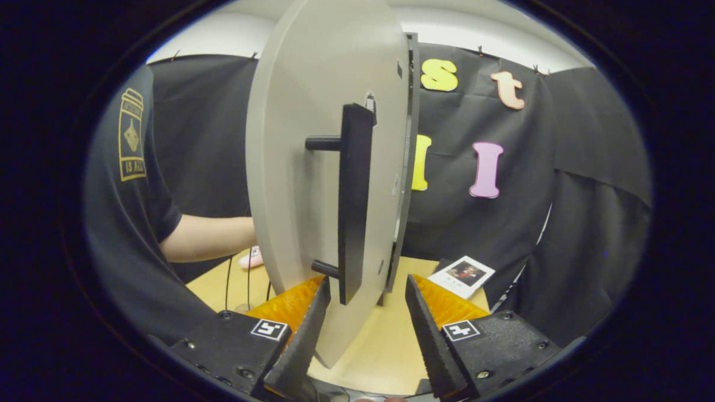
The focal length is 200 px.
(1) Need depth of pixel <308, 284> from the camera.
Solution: 126 millimeters.
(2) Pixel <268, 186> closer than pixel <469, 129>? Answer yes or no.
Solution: Yes.
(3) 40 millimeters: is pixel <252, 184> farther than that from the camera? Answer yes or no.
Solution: Yes.
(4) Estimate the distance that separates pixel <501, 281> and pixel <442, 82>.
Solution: 1155 millimeters.
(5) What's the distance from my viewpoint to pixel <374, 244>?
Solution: 266 millimeters.
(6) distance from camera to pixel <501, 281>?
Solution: 679 millimeters.
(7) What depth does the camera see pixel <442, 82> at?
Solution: 658 millimeters.
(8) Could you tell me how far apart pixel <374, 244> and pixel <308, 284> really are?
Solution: 154 millimeters.
